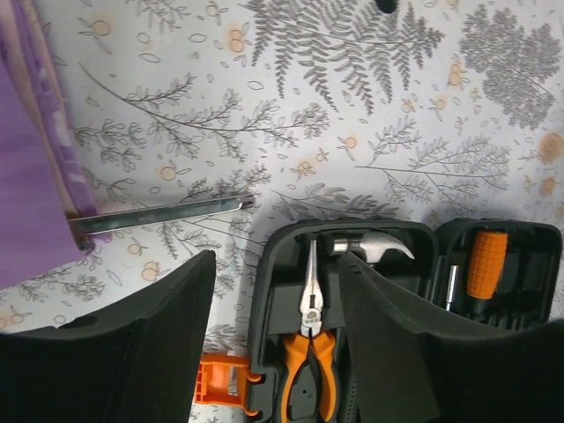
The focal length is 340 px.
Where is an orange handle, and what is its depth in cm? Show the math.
Location: (490, 246)
Edge pixels: (479, 299), (493, 231)
Span in the image = sqrt((493 - 479)^2 + (299 - 231)^2) = 69 px
Actual span: about 6.2 cm
Distance from the camera = focal length * actual span / span in the image = 340 * 6.2 / 69 = 30.6 cm
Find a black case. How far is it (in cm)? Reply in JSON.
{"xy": [523, 297], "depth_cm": 33.8}
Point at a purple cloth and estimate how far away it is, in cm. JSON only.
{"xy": [38, 244], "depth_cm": 17.1}
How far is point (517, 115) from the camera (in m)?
0.311
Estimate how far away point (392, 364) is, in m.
0.081
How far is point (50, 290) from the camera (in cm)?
21.2
